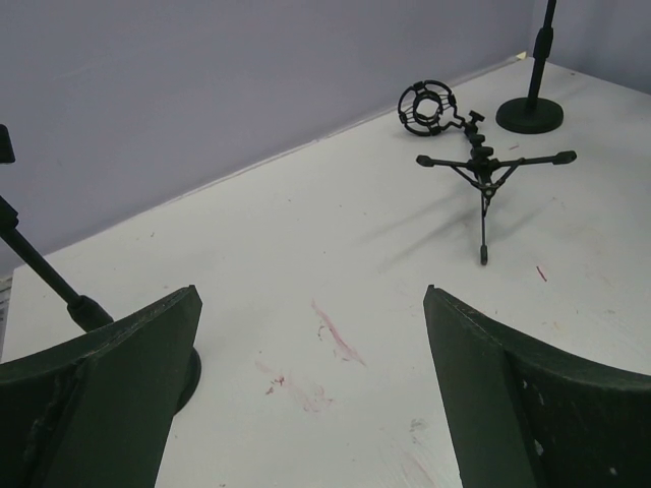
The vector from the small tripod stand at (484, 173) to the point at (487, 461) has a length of 18.3 inches.
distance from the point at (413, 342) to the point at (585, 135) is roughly 19.2 inches
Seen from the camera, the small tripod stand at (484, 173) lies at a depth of 19.9 inches.
